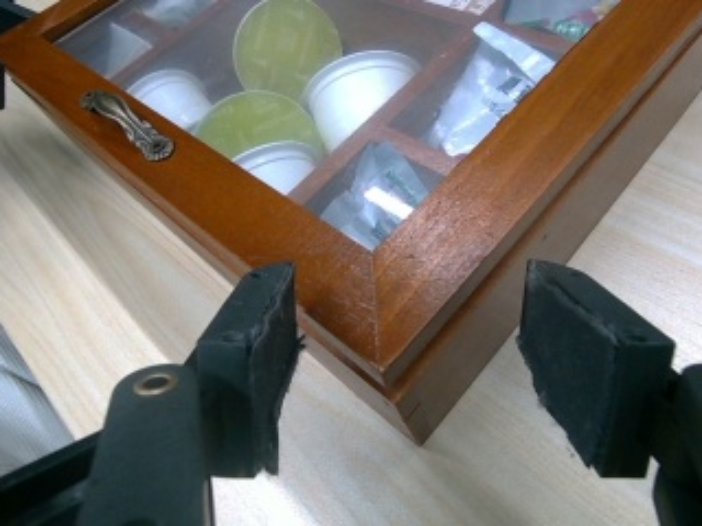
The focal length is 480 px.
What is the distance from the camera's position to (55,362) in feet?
0.671

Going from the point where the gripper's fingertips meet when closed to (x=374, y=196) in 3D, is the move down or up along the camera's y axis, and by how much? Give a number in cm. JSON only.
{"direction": "up", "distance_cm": 2.6}

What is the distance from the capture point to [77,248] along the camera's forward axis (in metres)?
0.239

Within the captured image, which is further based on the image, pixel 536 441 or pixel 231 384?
pixel 536 441

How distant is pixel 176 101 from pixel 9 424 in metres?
0.204

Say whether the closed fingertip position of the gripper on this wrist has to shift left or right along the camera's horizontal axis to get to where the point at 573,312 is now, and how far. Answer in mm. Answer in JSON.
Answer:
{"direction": "right", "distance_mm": 24}

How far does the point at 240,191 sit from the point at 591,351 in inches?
3.73

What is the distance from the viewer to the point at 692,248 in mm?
164

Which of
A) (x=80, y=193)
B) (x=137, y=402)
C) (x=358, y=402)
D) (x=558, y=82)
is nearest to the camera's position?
(x=137, y=402)

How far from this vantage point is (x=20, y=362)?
0.294 metres

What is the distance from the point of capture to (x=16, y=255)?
0.248m

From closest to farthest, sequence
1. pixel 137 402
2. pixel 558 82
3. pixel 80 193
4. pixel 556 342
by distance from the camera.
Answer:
pixel 137 402 < pixel 556 342 < pixel 558 82 < pixel 80 193

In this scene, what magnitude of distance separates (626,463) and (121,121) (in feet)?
0.573

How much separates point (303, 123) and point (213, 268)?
7.6 cm

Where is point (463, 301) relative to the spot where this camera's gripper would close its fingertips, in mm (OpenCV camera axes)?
(11, 2, -12)

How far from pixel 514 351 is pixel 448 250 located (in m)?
0.065

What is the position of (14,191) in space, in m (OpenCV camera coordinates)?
(-0.192, -0.041, 0.278)

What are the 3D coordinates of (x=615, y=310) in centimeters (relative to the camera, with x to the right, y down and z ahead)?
(4.2, 0.7, 7.3)

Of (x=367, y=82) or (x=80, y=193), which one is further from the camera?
(x=80, y=193)

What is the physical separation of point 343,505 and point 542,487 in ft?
0.196

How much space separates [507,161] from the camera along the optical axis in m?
0.123

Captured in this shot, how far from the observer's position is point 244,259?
11.0 cm

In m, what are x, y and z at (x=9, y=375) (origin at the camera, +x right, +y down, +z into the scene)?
(-0.191, 0.063, 0.272)

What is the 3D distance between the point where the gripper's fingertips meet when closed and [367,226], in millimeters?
30

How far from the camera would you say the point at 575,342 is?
0.076 metres

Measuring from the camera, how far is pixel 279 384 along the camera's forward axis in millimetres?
81

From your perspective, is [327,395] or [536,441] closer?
[536,441]
